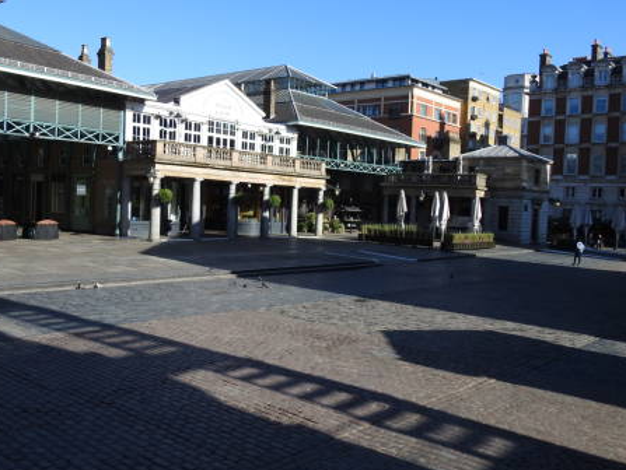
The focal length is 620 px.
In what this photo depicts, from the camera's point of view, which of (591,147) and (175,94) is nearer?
(175,94)

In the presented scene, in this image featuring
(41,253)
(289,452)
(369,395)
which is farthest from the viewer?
(41,253)

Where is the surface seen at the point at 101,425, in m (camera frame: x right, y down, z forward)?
(-2.28, 2.06, 6.81)

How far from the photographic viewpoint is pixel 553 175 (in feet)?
220

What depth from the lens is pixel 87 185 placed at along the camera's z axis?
36.3 m

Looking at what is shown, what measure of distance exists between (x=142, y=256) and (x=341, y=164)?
2527cm

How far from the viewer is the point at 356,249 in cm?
3273

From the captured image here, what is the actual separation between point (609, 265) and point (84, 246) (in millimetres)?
27026

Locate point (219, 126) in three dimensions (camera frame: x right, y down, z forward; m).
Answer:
(-5.82, -6.75, 38.55)

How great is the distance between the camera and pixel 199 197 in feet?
113

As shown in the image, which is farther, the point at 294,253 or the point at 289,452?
the point at 294,253

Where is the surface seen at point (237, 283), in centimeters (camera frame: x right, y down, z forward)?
(-227, 144, 1879)

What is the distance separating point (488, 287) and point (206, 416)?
15315 mm

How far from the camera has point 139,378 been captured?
337 inches

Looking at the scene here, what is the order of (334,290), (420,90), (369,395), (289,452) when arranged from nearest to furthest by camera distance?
(289,452) → (369,395) → (334,290) → (420,90)

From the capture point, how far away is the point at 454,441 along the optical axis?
22.1 feet

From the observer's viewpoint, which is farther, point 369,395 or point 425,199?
point 425,199

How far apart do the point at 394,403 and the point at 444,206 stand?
30498 millimetres

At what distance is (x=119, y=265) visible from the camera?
841 inches

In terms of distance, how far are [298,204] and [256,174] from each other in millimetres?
8749

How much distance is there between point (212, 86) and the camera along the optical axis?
123 ft

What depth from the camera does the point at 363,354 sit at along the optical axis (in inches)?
413

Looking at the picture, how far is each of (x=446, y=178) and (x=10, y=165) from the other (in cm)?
3048
